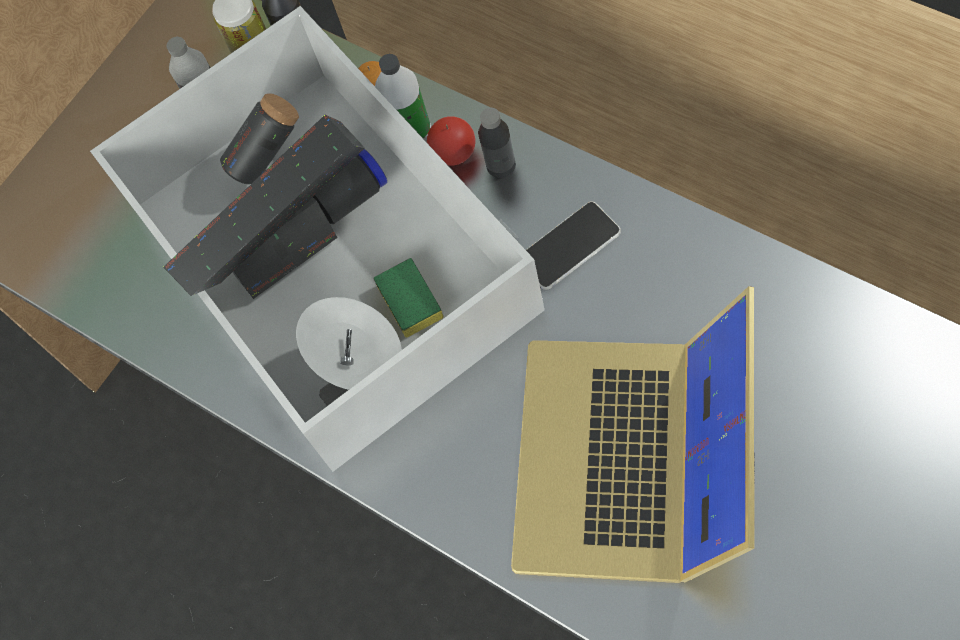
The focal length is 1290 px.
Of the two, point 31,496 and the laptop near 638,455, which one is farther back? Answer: point 31,496
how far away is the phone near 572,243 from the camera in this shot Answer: about 6.5 feet
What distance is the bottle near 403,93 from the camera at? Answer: about 6.5 feet
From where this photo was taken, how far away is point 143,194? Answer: about 6.9 feet
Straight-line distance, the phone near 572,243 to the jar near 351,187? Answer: about 1.2 feet
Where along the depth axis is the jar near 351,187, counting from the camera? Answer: about 6.6 feet
